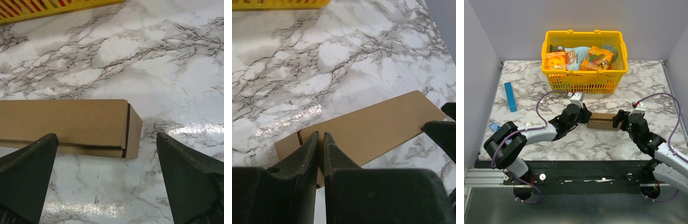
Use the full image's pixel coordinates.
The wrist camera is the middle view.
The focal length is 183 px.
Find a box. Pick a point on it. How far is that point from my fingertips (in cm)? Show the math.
Where the fingertips would meet: at (321, 137), depth ≈ 14.9 cm
Box: at (379, 126), depth ≈ 18.0 cm
Ahead = object depth - fingertip depth = 18.0 - 14.9 = 3.1 cm
Right of the fingertips ≈ 5.6 cm
Down from the fingertips ≈ -0.7 cm
Straight-line distance = √(ahead² + right² + down²) = √(3.1² + 5.6² + (-0.7)²) = 6.4 cm
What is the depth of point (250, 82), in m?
0.235
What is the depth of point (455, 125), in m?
0.168
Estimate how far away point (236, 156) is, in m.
0.208
